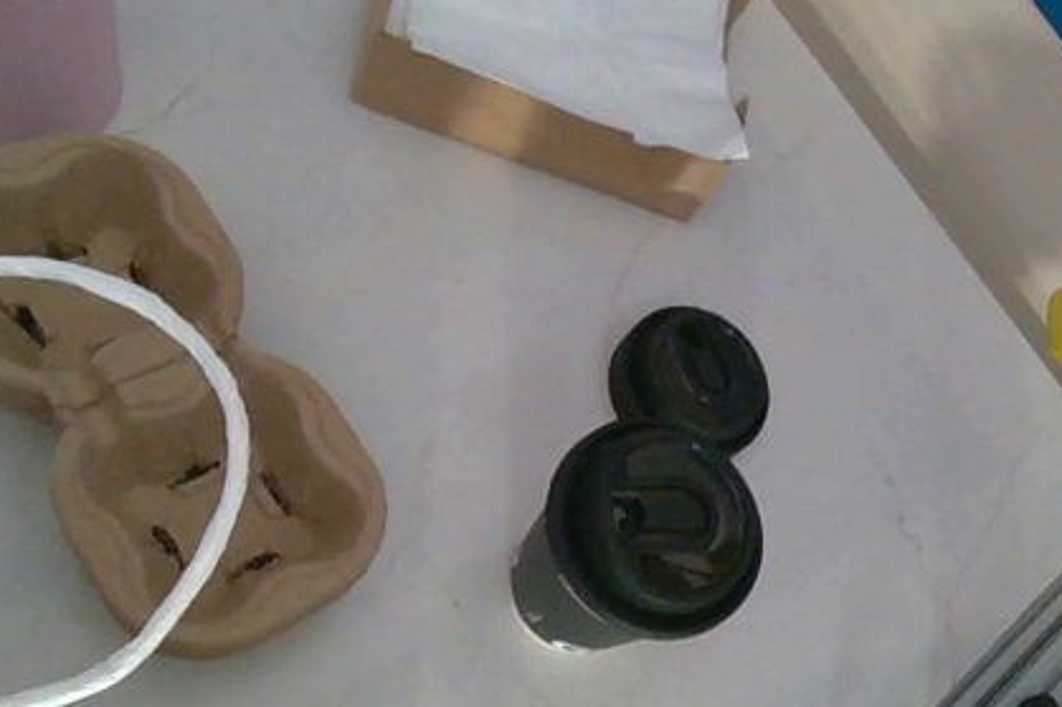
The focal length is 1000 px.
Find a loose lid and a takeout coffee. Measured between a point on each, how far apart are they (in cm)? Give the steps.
Loose lid: at (690, 368), depth ~ 52.7 cm
Takeout coffee: at (652, 538), depth ~ 37.5 cm
Offset across the image ~ 7.5 cm
Depth offset = 52.7 - 37.5 = 15.2 cm
Total distance = sqrt(offset across the image**2 + depth offset**2) = sqrt(7.5**2 + 15.2**2) = 16.9 cm
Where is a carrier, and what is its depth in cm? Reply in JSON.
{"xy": [148, 391], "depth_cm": 37.2}
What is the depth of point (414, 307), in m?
0.508
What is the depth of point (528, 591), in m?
0.432
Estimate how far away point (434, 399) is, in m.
0.494
